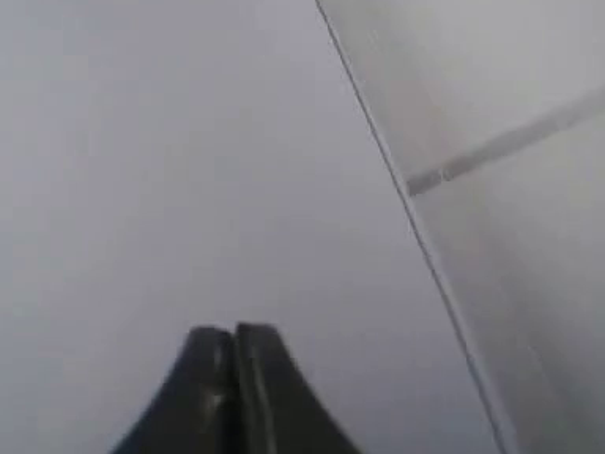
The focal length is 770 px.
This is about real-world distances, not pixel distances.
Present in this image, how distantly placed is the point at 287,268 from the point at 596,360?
30.5 centimetres

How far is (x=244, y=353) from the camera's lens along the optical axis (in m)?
0.105

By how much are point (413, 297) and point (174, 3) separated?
0.262 m

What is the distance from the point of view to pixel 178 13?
52.9 cm

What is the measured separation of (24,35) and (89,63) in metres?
0.047

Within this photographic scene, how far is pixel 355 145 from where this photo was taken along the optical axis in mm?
545

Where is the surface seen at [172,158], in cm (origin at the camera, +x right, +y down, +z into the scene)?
(-8.8, -4.6, 51.9)

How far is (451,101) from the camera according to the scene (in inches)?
26.17

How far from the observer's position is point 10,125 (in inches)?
19.70

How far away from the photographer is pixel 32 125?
0.503 meters

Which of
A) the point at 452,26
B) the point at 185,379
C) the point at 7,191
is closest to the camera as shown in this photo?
the point at 185,379

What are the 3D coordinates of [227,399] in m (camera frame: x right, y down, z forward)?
(-0.009, 0.020, 0.094)

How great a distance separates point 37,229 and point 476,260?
0.360m

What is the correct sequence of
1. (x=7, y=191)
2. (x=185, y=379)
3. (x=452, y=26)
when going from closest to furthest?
(x=185, y=379)
(x=7, y=191)
(x=452, y=26)

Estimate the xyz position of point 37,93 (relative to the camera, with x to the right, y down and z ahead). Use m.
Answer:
(-0.178, -0.089, 0.506)

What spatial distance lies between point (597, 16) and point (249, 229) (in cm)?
36.9

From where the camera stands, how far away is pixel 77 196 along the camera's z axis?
19.89 inches

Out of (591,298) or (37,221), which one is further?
(591,298)

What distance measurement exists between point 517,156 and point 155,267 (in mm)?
333

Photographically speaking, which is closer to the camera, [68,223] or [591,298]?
[68,223]

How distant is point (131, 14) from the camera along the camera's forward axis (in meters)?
0.522

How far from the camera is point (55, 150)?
505 mm

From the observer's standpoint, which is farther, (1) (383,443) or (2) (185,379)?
(1) (383,443)
